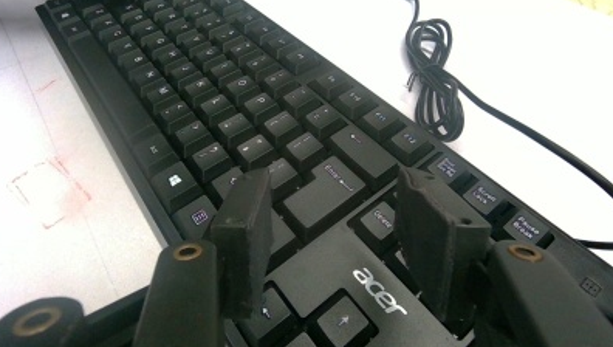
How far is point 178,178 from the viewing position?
0.152m

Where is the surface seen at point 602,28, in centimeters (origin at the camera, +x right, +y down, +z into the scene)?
(23.3, -11.4, 26.6)

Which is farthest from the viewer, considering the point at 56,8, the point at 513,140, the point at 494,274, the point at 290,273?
the point at 56,8

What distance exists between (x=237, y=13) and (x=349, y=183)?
0.537ft

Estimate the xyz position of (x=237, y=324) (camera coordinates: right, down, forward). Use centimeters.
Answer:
(-2.4, 5.4, 11.8)

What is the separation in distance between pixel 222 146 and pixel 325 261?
7.8 cm

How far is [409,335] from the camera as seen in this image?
11.5 cm

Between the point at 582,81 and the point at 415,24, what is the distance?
118 millimetres

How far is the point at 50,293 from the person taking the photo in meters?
0.141

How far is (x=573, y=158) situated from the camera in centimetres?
12.2

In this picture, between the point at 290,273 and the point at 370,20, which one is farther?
the point at 370,20

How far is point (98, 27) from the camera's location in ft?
0.754

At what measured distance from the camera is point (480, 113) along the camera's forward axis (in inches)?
8.02

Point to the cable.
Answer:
(432, 76)

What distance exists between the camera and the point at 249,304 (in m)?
0.075

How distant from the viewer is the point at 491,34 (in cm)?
25.9

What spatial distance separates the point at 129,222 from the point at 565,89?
10.83 inches

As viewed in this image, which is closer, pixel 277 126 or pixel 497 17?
pixel 277 126
